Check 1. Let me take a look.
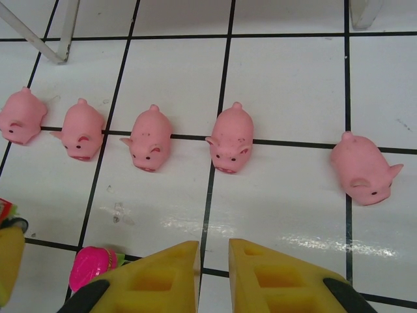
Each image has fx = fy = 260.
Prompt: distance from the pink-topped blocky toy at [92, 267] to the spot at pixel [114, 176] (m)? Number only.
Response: 0.076

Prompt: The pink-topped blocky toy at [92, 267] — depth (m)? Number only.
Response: 0.165

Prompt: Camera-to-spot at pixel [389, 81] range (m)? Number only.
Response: 0.198

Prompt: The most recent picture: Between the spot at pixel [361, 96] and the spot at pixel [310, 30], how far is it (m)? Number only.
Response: 0.074

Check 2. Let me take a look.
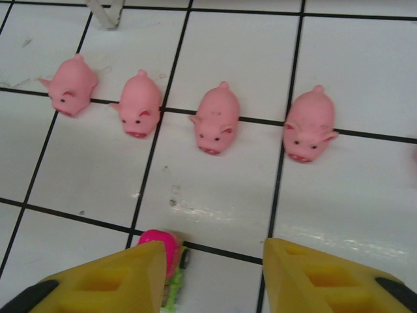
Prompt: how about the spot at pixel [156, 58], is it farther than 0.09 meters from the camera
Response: Yes.

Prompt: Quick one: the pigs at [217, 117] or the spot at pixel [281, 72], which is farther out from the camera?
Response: spot at pixel [281, 72]

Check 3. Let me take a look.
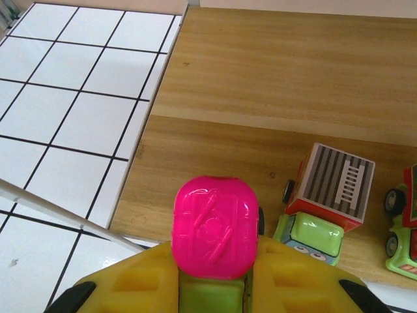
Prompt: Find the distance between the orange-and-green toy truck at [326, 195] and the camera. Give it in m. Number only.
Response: 0.105

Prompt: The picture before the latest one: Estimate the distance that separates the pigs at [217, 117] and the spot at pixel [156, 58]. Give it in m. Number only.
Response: 0.095

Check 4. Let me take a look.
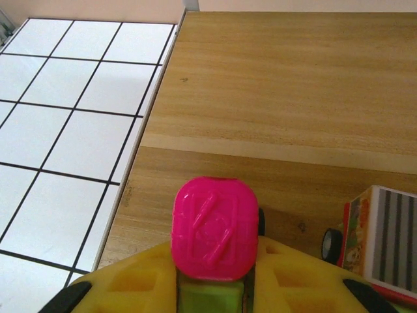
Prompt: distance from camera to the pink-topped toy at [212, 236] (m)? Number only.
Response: 0.068

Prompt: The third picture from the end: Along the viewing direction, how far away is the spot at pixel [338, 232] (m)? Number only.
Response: 0.171

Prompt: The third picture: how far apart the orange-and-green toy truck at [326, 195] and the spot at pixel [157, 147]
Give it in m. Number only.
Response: 0.101

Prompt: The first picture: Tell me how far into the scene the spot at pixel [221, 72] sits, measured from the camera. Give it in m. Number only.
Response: 0.226

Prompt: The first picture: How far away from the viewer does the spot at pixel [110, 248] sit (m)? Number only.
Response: 0.201

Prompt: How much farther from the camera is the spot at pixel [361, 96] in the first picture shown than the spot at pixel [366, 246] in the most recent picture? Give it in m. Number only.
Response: 0.128

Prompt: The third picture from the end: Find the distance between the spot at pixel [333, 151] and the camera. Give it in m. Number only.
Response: 0.184

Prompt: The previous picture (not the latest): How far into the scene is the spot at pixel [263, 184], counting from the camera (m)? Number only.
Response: 0.146

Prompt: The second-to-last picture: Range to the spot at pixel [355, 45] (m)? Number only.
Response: 0.189

